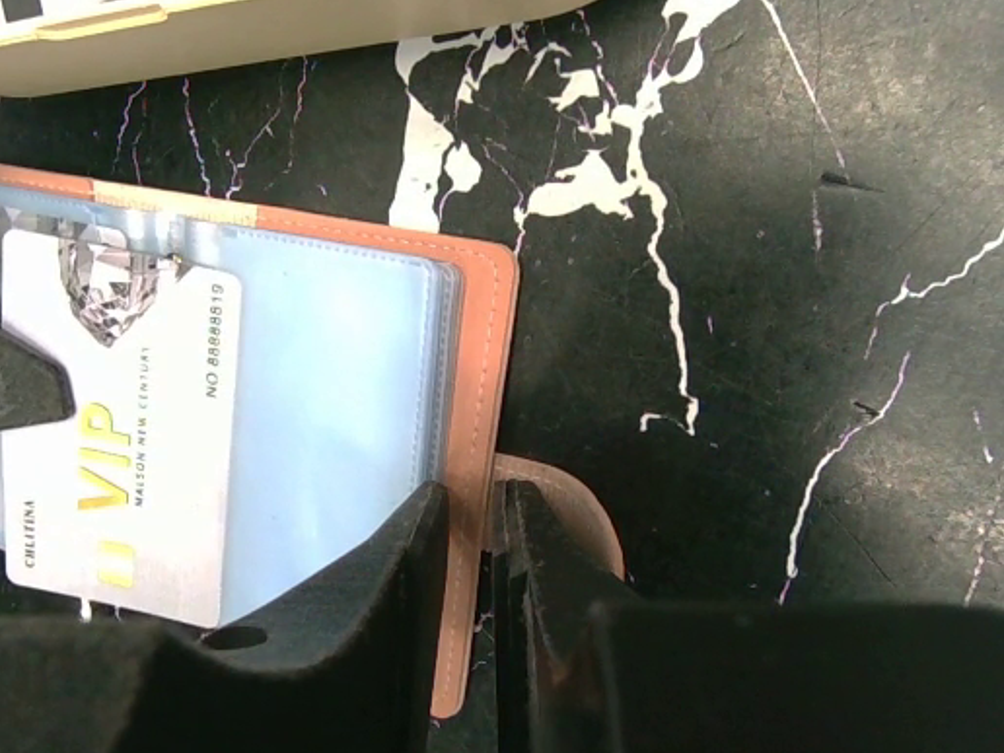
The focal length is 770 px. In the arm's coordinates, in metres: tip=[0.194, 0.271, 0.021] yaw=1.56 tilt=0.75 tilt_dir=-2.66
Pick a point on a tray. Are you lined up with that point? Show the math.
Tray: at (279, 14)
Where the gripper would land if it went straight down: (475, 489)
Error right in the image ≈ -0.016 m
Error up in the image ≈ 0.081 m
Image right, in the arm's axes = (cos(yaw), sin(yaw)) = (cos(1.56), sin(1.56)) = (0.011, 1.000)
Image up, in the arm's axes = (-sin(yaw), cos(yaw)) = (-1.000, 0.011)
Move = error right × image right + error up × image up = -0.016 × (0.011, 1.000) + 0.081 × (-1.000, 0.011) = (-0.081, -0.015) m
New position = tip + move = (0.194, 0.271) + (-0.081, -0.015) = (0.113, 0.256) m
Distance to move = √((-0.081)² + (-0.015)²) = 0.082 m
Lined up (within 0.02 m)? 0.082 ≥ 0.02, so no
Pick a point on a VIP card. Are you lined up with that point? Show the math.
VIP card: at (121, 421)
Where the gripper would land if it went straight down: (475, 489)
Error right in the image ≈ -0.082 m
Error up in the image ≈ 0.008 m
Image right, in the arm's axes = (cos(yaw), sin(yaw)) = (cos(1.56), sin(1.56)) = (0.011, 1.000)
Image up, in the arm's axes = (-sin(yaw), cos(yaw)) = (-1.000, 0.011)
Move = error right × image right + error up × image up = -0.082 × (0.011, 1.000) + 0.008 × (-1.000, 0.011) = (-0.009, -0.082) m
New position = tip + move = (0.194, 0.271) + (-0.009, -0.082) = (0.185, 0.189) m
Distance to move = √((-0.009)² + (-0.082)²) = 0.082 m
Lined up (within 0.02 m)? 0.082 ≥ 0.02, so no
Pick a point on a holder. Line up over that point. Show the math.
Holder: at (355, 364)
Where the gripper would land if it went straight down: (475, 489)
Error right in the image ≈ -0.021 m
Error up in the image ≈ 0.025 m
Image right, in the arm's axes = (cos(yaw), sin(yaw)) = (cos(1.56), sin(1.56)) = (0.011, 1.000)
Image up, in the arm's axes = (-sin(yaw), cos(yaw)) = (-1.000, 0.011)
Move = error right × image right + error up × image up = -0.021 × (0.011, 1.000) + 0.025 × (-1.000, 0.011) = (-0.025, -0.021) m
New position = tip + move = (0.194, 0.271) + (-0.025, -0.021) = (0.169, 0.250) m
Distance to move = √((-0.025)² + (-0.021)²) = 0.033 m
Lined up already (within 0.02 m)? 0.033 ≥ 0.02, so no
